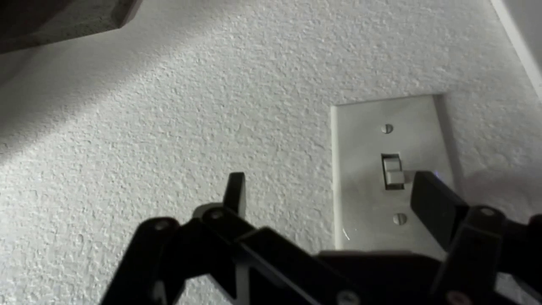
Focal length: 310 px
Give me the range from the camera to the spot at column 381, row 225.
approximately 16.5 centimetres
Give a pixel on a small toggle, and its distance along the optical axis in centimeters.
column 395, row 176, 16.8 centimetres
Please tell me whether the spot at column 201, row 133 or the spot at column 42, row 89 is farther from the camera.
the spot at column 42, row 89
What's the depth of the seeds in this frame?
no seeds visible
Where in the image do you see the light switch plate, and how far from the camera (in centimeters)?
column 360, row 140, 19.6 centimetres
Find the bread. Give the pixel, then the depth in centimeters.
no bread in view
